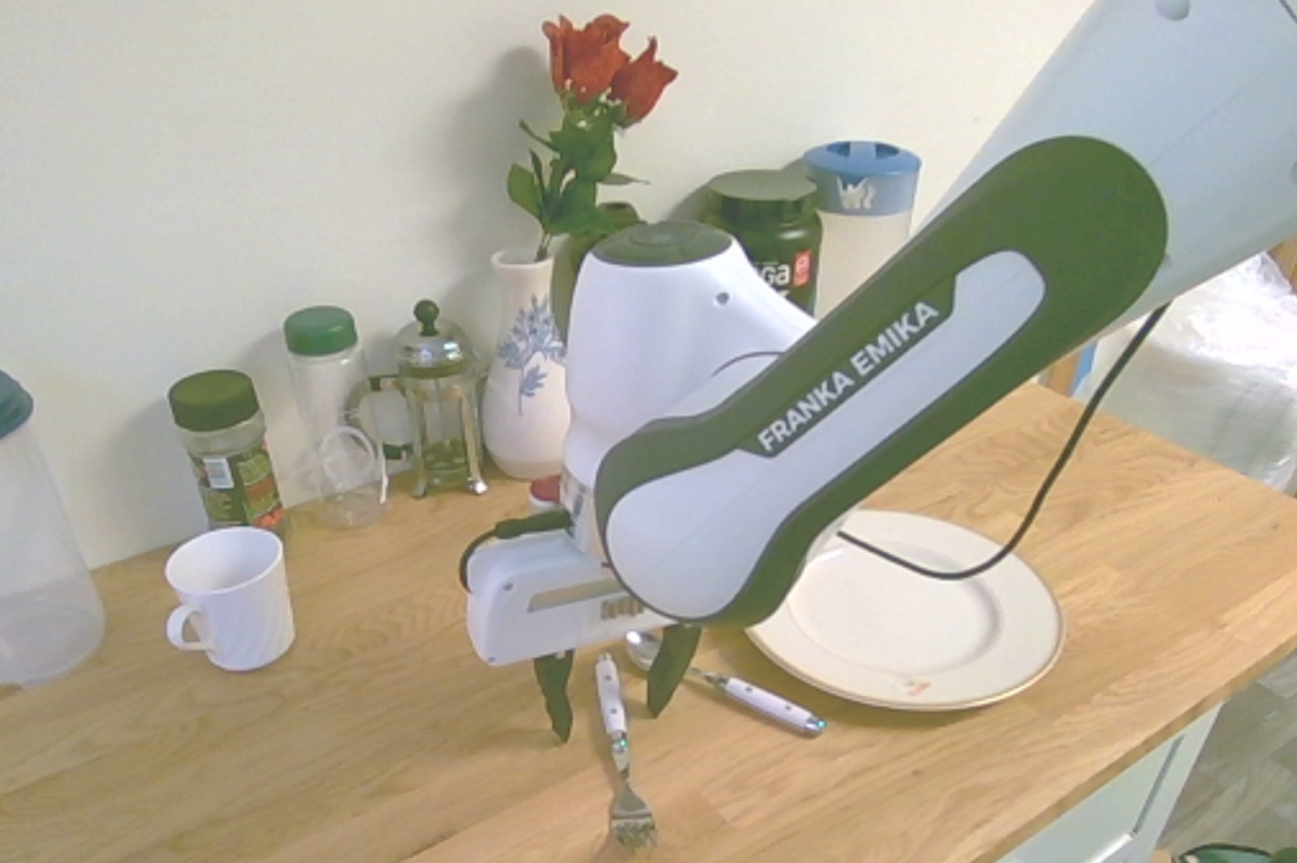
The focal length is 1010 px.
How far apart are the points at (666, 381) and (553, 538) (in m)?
0.129
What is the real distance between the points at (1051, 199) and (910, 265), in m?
0.046
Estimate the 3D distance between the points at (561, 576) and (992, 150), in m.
0.325
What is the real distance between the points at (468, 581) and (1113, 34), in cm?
39.4
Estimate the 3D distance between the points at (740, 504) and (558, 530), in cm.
19.8
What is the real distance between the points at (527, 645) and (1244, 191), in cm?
41.8
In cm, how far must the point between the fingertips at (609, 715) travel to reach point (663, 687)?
4.3
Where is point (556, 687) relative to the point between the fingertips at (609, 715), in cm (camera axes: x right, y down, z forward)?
-3.4, -2.6, -6.0
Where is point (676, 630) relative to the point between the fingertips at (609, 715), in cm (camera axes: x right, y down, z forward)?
4.4, -6.2, -4.6
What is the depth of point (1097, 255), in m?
0.306
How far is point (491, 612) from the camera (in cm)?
57.7
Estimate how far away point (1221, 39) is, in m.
0.291
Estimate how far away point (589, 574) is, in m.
0.589
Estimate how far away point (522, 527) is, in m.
0.566
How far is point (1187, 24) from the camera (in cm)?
29.5
